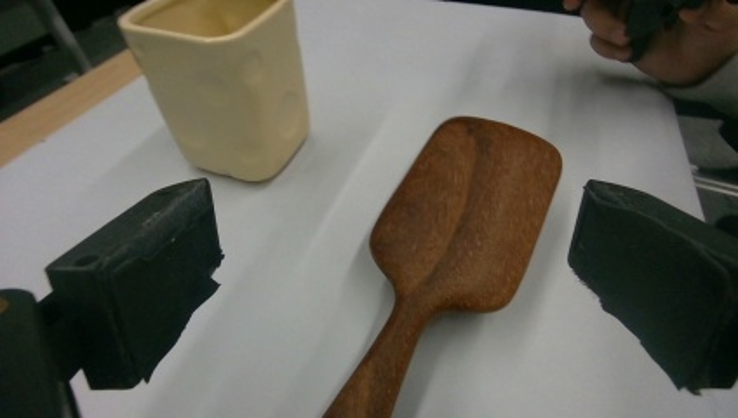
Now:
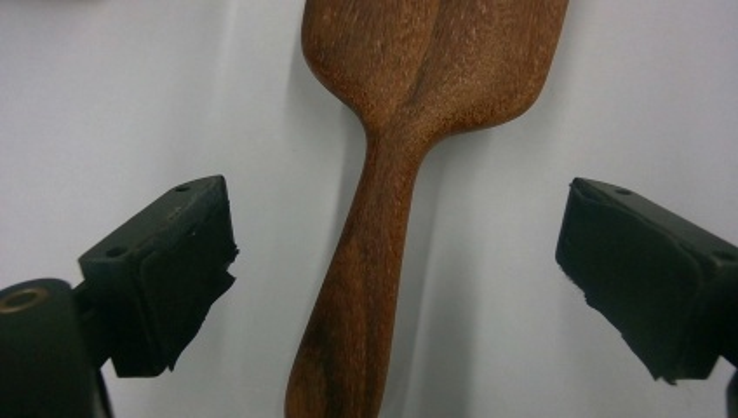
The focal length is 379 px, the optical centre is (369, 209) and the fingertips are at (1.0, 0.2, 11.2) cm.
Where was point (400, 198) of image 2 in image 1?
[408, 343]
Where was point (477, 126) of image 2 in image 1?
[467, 310]
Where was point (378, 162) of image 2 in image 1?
[399, 315]
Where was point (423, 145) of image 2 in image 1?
[430, 312]
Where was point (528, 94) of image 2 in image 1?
[502, 297]
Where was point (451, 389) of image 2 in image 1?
out of view
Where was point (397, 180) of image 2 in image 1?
[409, 330]
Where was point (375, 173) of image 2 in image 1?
[395, 321]
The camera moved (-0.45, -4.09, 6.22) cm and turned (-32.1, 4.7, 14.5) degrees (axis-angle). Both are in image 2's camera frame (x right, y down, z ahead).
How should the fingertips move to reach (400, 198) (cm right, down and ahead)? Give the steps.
Match in image 1: (408, 343)
Lens distortion: small
Corrected for the turn = (408, 343) rotated by (32.1, -4.7, -14.5) degrees = (380, 116)
Shift in y = 116 - 198 = -82 px
Pixels from centre = 116 - 209 = -93 px
Depth = (focal length * move down - pixels from centre * move ahead) / shift = (379 * (-4.09) - (-93) * 6.22) / (-82) = (-1550.11 - (-578.46)) / (-82) = -971.65 / (-82) = 11.8 cm
Right of the camera = (x - centre x) * depth / focal length = (400 - 369) * 11.8 / 379 = 1.0 cm
Down from the camera = (y - centre y) * depth / focal length = (198 - 209) * 11.8 / 379 = -0.3 cm
From the fingertips = (right, down, depth) - fingertips = (1.0, -0.3, 11.8) - (1.0, 0.2, 11.2) = (0.0, -0.5, 0.6) cm
Is that point where the fingertips would close? maybe
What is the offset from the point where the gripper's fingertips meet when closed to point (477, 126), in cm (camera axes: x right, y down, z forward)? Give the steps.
Match in image 1: (467, 310)
Lens distortion: small
Corrected for the turn = (467, 310) rotated by (32.1, -4.7, -14.5) degrees = (431, 69)
Shift in y = 69 - 126 = -57 px
Pixels from centre = 69 - 209 = -140 px
Depth = (focal length * move down - pixels from centre * move ahead) / shift = (379 * (-4.09) - (-140) * 6.22) / (-57) = (-1550.11 - (-870.8)) / (-57) = -679.31 / (-57) = 11.9 cm
Right of the camera = (x - centre x) * depth / focal length = (477 - 369) * 11.9 / 379 = 3.4 cm
Down from the camera = (y - centre y) * depth / focal length = (126 - 209) * 11.9 / 379 = -2.6 cm
From the fingertips = (right, down, depth) - fingertips = (3.4, -2.6, 11.9) - (1.0, 0.2, 11.2) = (2.4, -2.8, 0.7) cm
Is that point where the fingertips would close? no
